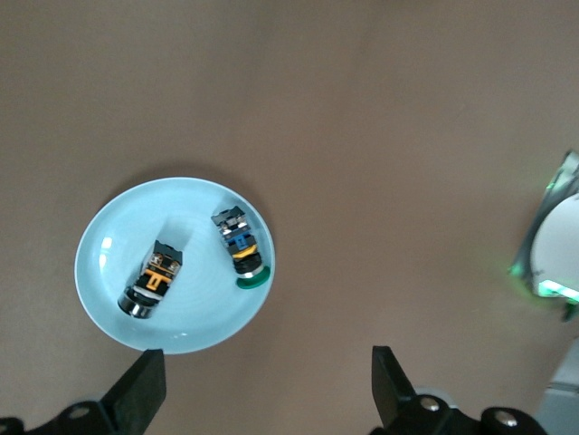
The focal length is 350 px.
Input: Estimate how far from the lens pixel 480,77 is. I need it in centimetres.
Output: Roughly 41.3 cm
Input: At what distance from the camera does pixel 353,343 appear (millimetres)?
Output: Roughly 461 mm
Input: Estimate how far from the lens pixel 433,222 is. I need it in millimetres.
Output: Roughly 450 mm
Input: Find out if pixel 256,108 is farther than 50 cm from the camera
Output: No
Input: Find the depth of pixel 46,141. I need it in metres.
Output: Roughly 0.290 m
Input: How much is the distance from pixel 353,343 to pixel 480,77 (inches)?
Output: Roughly 14.3 in
